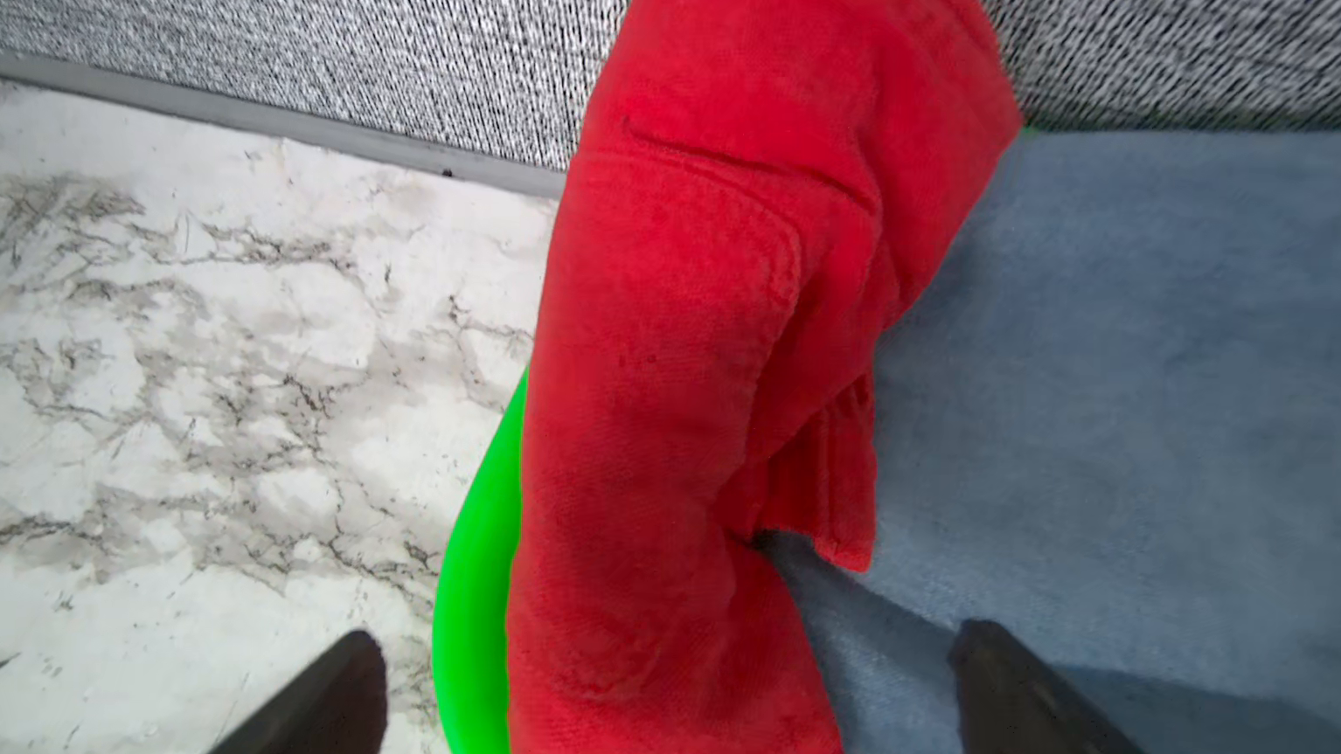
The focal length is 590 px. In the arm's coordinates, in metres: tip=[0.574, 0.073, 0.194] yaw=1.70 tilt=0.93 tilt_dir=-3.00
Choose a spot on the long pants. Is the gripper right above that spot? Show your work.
Long pants: at (713, 280)
Going straight down, the gripper lands at: (673, 664)
Error right in the image ≈ 0.008 m
Error up in the image ≈ 0.071 m
Image right, in the arm's axes = (cos(yaw), sin(yaw)) = (cos(1.70), sin(1.70)) = (-0.129, 0.992)
Image up, in the arm's axes = (-sin(yaw), cos(yaw)) = (-0.992, -0.129)
Move = error right · image right + error up · image up = 0.008 · (-0.129, 0.992) + 0.071 · (-0.992, -0.129) = (-0.071, -0.001) m
Goal = tip + move = (0.574, 0.073) + (-0.071, -0.001) = (0.503, 0.072) m
Length of the move = √((-0.071)² + (-0.001)²) = 0.071 m
Lined up (within 0.02 m)? 0.071 ≥ 0.02, so no
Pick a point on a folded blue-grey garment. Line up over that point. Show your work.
Folded blue-grey garment: at (1212, 370)
Going straight down, the gripper lands at: (673, 664)
Error right in the image ≈ 0.173 m
Error up in the image ≈ 0.079 m
Image right, in the arm's axes = (cos(yaw), sin(yaw)) = (cos(1.70), sin(1.70)) = (-0.129, 0.992)
Image up, in the arm's axes = (-sin(yaw), cos(yaw)) = (-0.992, -0.129)
Move = error right · image right + error up · image up = 0.173 · (-0.129, 0.992) + 0.079 · (-0.992, -0.129) = (-0.101, 0.161) m
Goal = tip + move = (0.574, 0.073) + (-0.101, 0.161) = (0.473, 0.234) m
Length of the move = √((-0.101)² + 0.161²) = 0.190 m
Lined up to begin with (within 0.02 m)? 0.190 ≥ 0.02, so no
